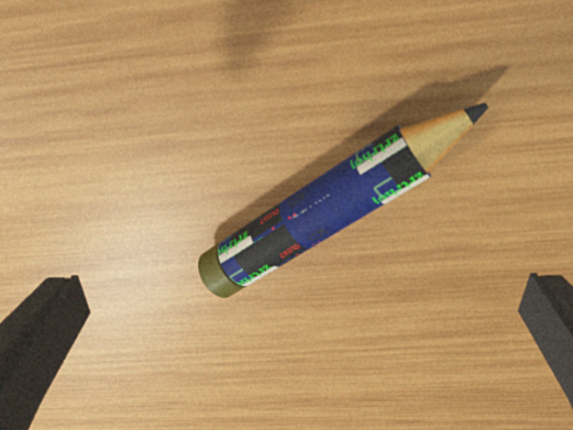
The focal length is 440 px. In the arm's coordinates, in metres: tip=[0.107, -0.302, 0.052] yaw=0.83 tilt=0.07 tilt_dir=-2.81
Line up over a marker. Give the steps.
Marker: at (333, 200)
Spot straight below the gripper: (310, 222)
Offset right in the image ~ 0.007 m
Offset up in the image ~ 0.007 m
Image right, in the arm's axes = (cos(yaw), sin(yaw)) = (cos(0.83), sin(0.83)) = (0.675, 0.738)
Image up, in the arm's axes = (-sin(yaw), cos(yaw)) = (-0.738, 0.675)
Move = offset right * image right + offset up * image up = 0.007 * (0.675, 0.738) + 0.007 * (-0.738, 0.675) = (0.000, 0.010) m
New position = tip + move = (0.107, -0.302) + (0.000, 0.010) = (0.107, -0.292) m
Distance to move = sqrt(0.000**2 + 0.010**2) = 0.010 m
Lined up to begin with (within 0.02 m)? 0.010 < 0.02, so yes
